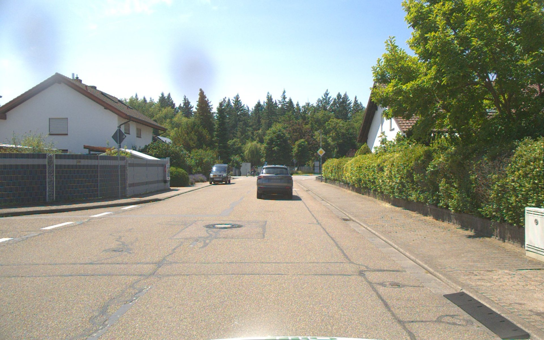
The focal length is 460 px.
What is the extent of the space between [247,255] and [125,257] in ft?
6.53

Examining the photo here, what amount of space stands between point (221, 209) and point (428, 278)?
1040 centimetres

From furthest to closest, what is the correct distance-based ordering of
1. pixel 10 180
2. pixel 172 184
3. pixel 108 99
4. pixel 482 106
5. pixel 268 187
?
pixel 108 99, pixel 172 184, pixel 268 187, pixel 10 180, pixel 482 106

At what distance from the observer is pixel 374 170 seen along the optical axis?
20253 millimetres

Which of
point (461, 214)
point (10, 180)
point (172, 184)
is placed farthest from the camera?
point (172, 184)

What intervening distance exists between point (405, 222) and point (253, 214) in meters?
4.77

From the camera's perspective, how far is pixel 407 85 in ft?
36.7

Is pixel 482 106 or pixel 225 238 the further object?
pixel 482 106

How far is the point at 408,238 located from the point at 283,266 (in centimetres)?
382

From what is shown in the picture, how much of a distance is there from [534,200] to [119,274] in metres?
6.82

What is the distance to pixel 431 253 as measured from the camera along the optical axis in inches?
322

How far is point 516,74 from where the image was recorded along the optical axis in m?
9.99

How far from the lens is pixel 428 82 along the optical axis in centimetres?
1084

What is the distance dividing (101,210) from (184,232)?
7.20 metres

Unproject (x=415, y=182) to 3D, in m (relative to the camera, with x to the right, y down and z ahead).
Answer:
(4.50, 0.48, 14.81)

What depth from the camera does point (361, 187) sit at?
24.7 meters

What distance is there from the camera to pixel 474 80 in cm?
1212

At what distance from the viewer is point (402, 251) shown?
8.58m

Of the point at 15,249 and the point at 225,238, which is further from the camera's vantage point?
the point at 225,238

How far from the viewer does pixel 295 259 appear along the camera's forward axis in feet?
25.0

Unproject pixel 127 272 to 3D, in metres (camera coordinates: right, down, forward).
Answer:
(-2.10, 1.42, 6.46)

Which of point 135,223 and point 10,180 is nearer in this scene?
point 135,223

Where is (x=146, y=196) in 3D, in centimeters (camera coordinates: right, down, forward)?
(-667, 143, 2340)
